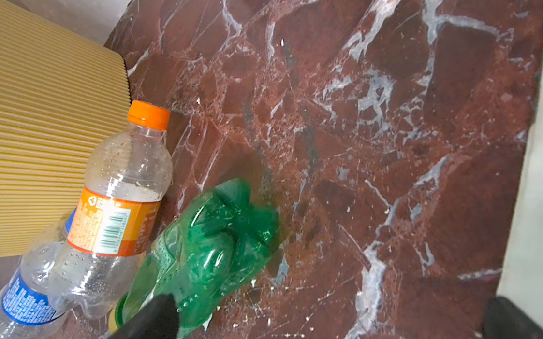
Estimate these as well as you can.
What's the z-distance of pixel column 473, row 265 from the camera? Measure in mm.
About 138 mm.
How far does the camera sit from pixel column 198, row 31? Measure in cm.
32.5 cm or so.
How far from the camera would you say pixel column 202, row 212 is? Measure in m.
Somewhere near 0.193 m.
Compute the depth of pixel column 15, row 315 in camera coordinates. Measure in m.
Pixel column 15, row 315 sits about 0.355 m away.
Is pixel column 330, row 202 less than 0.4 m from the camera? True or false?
true
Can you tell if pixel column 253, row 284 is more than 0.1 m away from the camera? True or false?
true
